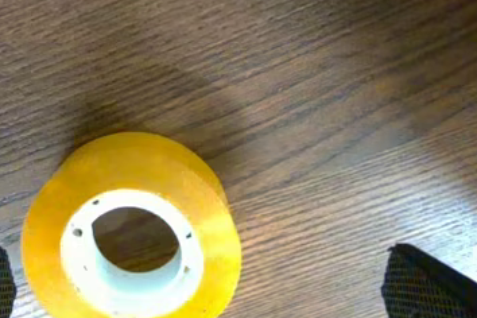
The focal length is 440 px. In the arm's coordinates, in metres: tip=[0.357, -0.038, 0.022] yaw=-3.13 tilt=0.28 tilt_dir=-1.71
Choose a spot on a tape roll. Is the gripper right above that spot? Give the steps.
Tape roll: pixel (132, 311)
Spot straight below the gripper: (198, 240)
Error right in the image ≈ -0.017 m
Error up in the image ≈ -0.020 m
Image right, in the arm's axes = (cos(yaw), sin(yaw)) = (cos(-3.13), sin(-3.13)) = (-1.000, -0.012)
Image up, in the arm's axes = (-sin(yaw), cos(yaw)) = (0.012, -1.000)
Move = error right × image right + error up × image up = -0.017 × (-1.000, -0.012) + (-0.020) × (0.012, -1.000) = (0.017, 0.020) m
New position = tip + move = (0.357, -0.038) + (0.017, 0.020) = (0.374, -0.018) m
Distance to move = √(0.017² + 0.020²) = 0.026 m
Lined up (within 0.02 m)? 0.026 ≥ 0.02, so no
